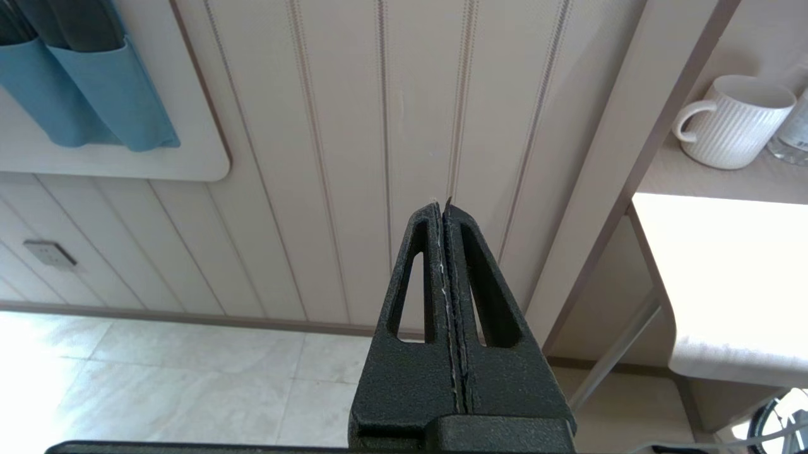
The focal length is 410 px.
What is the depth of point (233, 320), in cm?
108.3
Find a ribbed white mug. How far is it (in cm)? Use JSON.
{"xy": [747, 104], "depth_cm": 46.2}
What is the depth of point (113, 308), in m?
1.097
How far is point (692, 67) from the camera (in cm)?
36.9
